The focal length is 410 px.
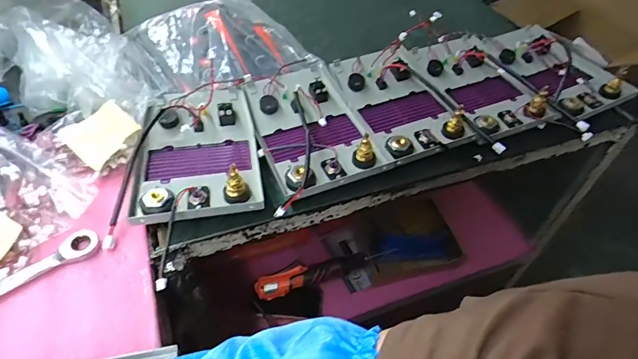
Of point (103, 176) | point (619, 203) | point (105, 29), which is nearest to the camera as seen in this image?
point (103, 176)

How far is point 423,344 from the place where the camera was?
0.775 ft

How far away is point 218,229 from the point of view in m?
0.481

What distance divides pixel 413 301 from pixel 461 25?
0.683 m

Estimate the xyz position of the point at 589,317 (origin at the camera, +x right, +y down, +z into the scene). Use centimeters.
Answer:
(12.2, 6.2, 18.3)

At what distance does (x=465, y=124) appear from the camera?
586mm

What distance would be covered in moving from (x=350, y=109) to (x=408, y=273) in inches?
18.37

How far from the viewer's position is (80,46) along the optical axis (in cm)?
58.9

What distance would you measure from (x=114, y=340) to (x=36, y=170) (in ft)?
0.795

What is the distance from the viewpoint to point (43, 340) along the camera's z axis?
38.1 centimetres

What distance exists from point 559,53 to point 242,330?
744mm

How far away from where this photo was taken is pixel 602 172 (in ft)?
2.369

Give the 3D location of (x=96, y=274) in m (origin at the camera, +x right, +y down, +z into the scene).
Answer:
(-0.238, 0.101, 0.435)

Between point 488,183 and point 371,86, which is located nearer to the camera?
point 371,86

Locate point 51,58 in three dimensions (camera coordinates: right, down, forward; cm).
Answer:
(-36.6, -16.6, 55.7)

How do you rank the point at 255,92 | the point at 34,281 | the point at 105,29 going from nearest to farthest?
the point at 34,281 → the point at 255,92 → the point at 105,29

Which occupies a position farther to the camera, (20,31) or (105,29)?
(105,29)

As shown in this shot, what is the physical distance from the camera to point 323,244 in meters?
0.956

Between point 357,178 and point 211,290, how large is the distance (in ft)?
1.193

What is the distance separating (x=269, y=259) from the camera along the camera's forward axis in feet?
3.109

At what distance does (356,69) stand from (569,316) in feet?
1.807

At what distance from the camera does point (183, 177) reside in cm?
50.3

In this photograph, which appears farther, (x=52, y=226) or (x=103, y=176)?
(x=103, y=176)
